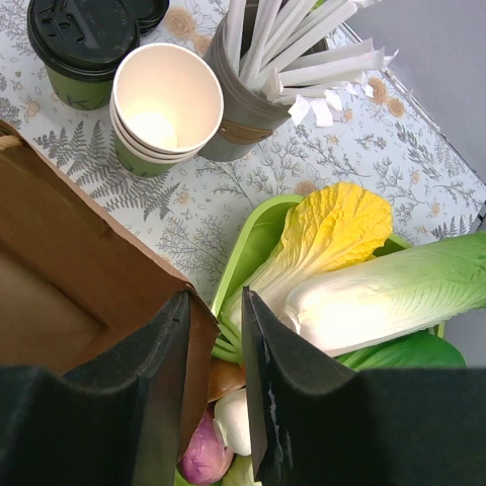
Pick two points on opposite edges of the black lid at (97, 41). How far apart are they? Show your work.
True span ~ 8.6 cm
Opposite edges: (30, 41), (139, 41)
Apparent span = 139 - 30 = 109 px
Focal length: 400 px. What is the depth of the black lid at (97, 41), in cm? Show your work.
Distance from the camera = focal length * true span / apparent span = 400 * 8.6 / 109 = 31.6 cm
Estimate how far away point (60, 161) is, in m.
0.42
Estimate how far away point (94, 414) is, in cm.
4.7
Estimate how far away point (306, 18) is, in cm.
35.2
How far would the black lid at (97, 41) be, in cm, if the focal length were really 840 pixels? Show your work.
Distance from the camera = focal length * true span / apparent span = 840 * 8.6 / 109 = 66.3 cm
